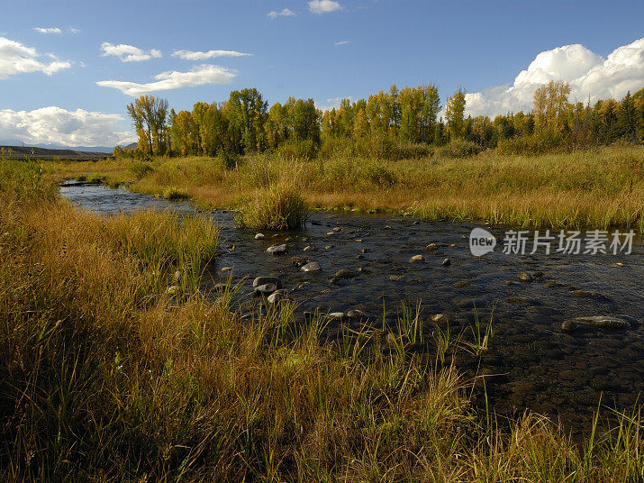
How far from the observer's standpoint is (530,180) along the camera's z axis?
12.3 metres

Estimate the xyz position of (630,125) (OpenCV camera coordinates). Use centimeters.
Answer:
(4996, -1882, 5807)

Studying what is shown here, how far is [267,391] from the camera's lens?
7.32 feet

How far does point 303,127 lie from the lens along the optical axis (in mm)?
56289

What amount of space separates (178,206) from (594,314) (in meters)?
12.7

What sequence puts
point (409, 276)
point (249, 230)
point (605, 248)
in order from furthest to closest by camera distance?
point (249, 230)
point (605, 248)
point (409, 276)

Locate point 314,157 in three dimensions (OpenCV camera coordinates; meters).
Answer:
(-0.53, -5.97, 24.43)

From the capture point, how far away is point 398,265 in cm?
590

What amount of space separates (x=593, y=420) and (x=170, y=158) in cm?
6199

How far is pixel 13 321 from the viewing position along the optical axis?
6.64ft

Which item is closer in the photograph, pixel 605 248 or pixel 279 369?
pixel 279 369

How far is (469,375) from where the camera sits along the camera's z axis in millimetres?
2887

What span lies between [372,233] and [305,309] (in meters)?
4.62

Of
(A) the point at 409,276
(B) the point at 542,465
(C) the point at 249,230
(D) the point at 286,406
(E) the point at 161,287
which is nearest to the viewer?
(B) the point at 542,465

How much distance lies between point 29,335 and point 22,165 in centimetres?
921

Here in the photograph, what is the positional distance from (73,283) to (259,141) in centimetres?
6066

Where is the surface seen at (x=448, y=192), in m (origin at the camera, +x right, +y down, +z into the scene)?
(4.65, -1.81, 12.86)

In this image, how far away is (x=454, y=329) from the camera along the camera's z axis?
3.65m

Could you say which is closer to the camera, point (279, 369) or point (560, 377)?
point (279, 369)

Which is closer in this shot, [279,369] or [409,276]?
[279,369]

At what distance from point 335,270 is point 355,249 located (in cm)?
150

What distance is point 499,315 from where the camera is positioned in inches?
158

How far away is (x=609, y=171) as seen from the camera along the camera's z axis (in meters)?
12.2
